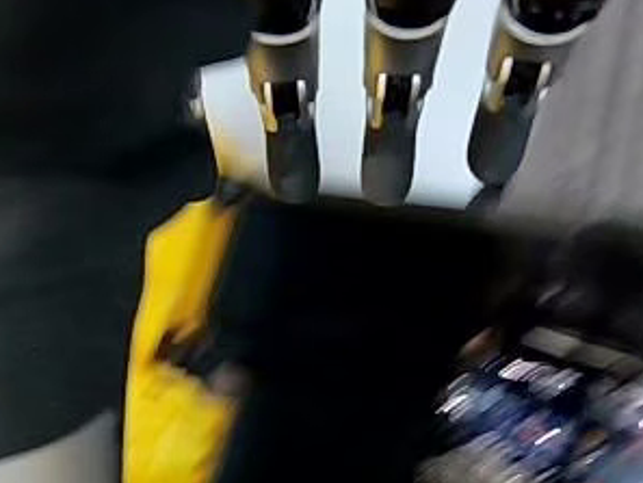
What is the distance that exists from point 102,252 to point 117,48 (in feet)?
0.051

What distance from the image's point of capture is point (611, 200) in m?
0.669

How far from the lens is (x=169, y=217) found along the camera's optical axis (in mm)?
61

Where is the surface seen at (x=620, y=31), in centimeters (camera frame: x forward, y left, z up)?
(72.7, -29.1, 20.1)

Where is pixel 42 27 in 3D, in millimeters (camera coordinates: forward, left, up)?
(43, 17, 13)

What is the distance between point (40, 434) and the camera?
5.7cm

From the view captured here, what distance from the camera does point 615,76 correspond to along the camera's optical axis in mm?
712

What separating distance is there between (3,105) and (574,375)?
1.745 ft

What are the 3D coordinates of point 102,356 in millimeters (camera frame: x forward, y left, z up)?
(59, 19, -10)

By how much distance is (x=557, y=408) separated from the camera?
1.701ft

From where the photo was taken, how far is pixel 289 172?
180 mm

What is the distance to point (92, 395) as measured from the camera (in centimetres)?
5.9

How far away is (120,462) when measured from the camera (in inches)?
2.70

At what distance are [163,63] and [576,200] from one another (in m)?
0.685

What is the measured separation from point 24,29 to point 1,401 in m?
0.030

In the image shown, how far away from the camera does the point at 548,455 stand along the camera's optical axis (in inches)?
20.04
